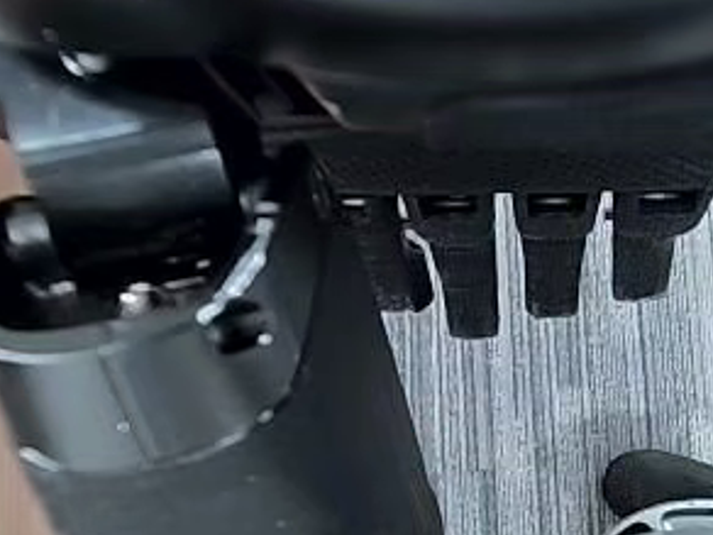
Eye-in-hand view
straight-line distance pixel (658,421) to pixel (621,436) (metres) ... 0.032
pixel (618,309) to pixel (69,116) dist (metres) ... 0.582
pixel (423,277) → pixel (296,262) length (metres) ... 0.091
